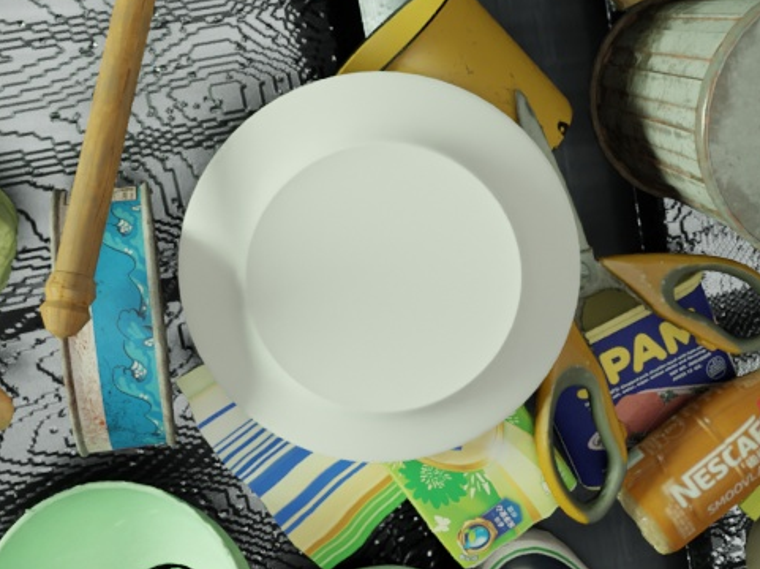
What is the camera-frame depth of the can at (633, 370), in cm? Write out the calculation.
Edge pixels: (554, 438), (713, 307)
Real span across the line of sight: about 11.8 cm
Span in the image = sqrt((713 - 554)^2 + (438 - 307)^2) = 206 px
Focal length: about 1450 px
Distance from the camera = focal length * real span / span in the image = 1450 * 11.8 / 206 = 83.1 cm
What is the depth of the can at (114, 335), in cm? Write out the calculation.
Edge pixels: (114, 189), (138, 449)
Real span across the line of sight: about 12.7 cm
Span in the image = sqrt((138 - 114)^2 + (449 - 189)^2) = 261 px
Distance from the camera = focal length * real span / span in the image = 1450 * 12.7 / 261 = 70.6 cm
